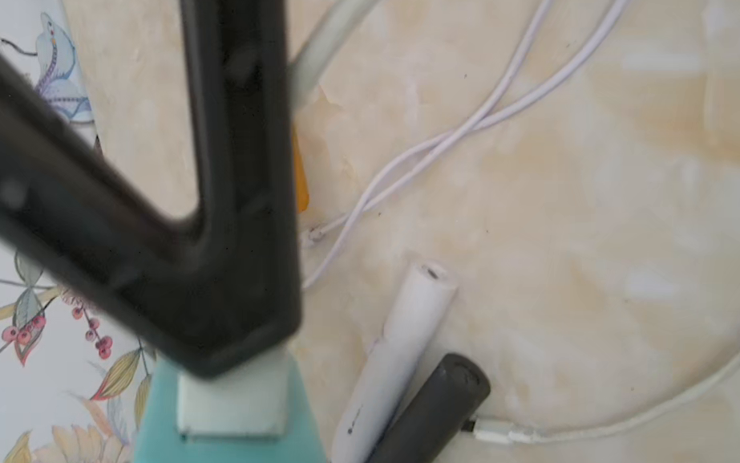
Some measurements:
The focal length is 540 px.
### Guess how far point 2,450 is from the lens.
approximately 385 mm

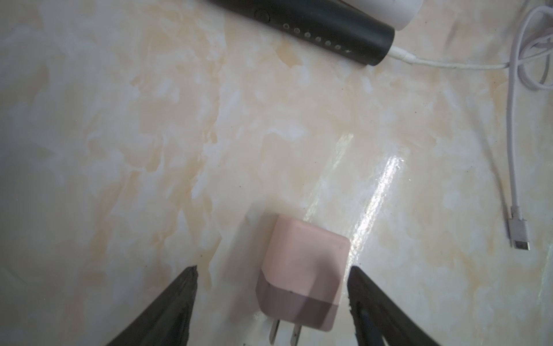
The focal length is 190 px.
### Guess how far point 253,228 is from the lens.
approximately 120 mm

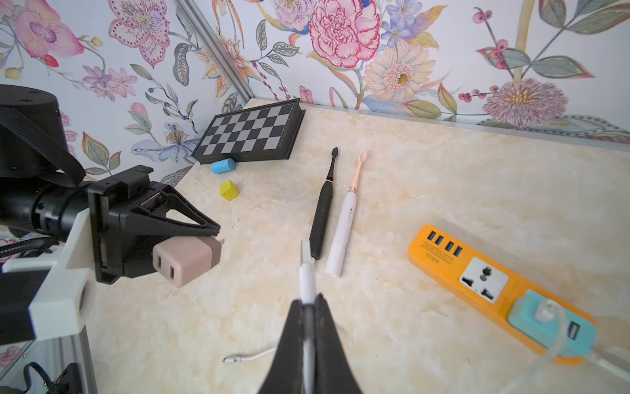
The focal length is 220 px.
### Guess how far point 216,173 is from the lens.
approximately 591 mm

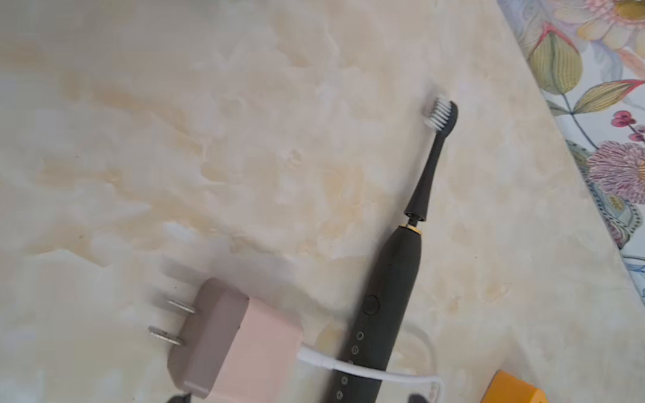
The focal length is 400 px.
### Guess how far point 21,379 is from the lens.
approximately 143 mm

